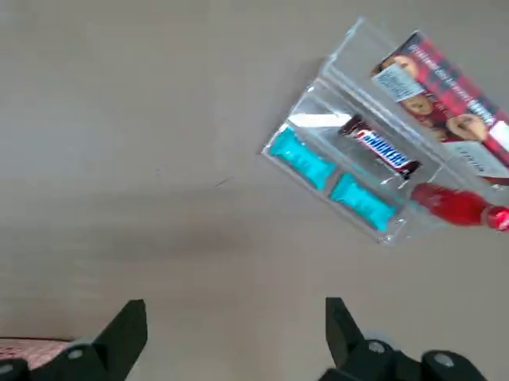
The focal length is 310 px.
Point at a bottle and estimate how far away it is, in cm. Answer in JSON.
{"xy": [462, 208], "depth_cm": 40.5}
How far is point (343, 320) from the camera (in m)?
0.114
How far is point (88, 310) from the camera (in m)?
0.650
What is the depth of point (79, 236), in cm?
62.9
